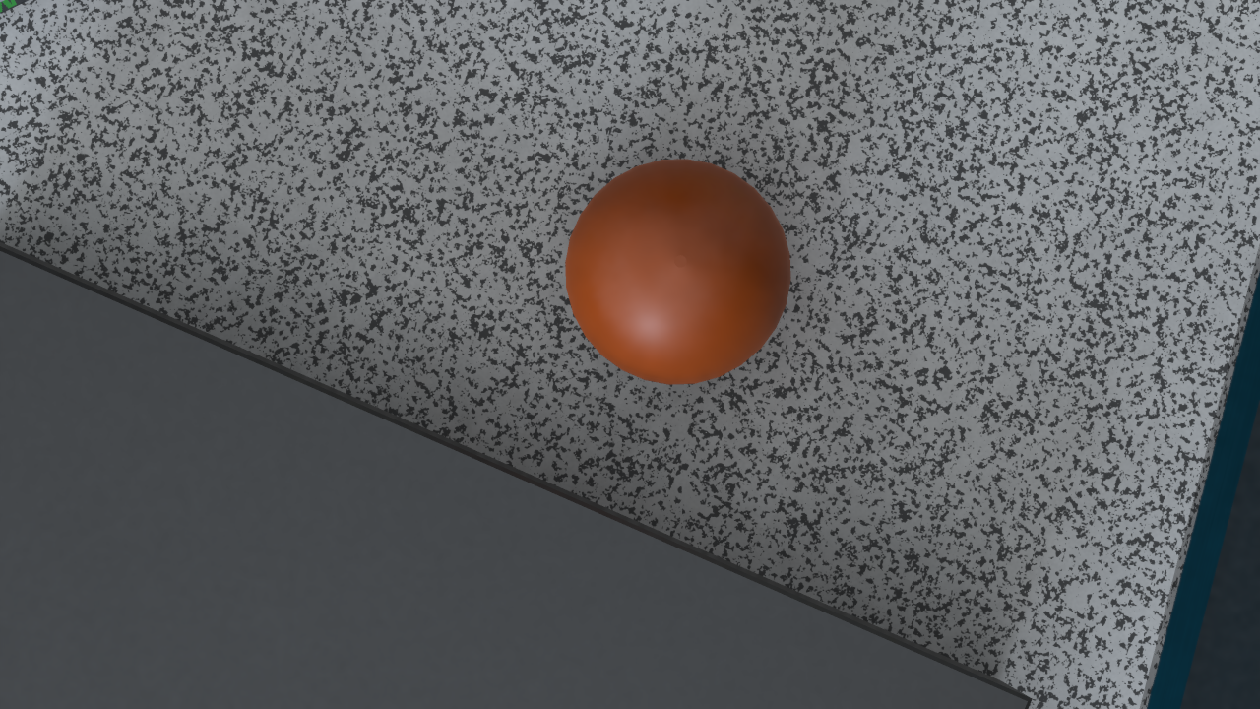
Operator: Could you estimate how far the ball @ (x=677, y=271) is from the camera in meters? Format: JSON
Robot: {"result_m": 0.411}
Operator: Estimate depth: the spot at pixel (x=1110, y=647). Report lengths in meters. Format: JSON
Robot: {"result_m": 0.453}
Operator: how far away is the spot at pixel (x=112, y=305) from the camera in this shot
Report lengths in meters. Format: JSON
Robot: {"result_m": 0.419}
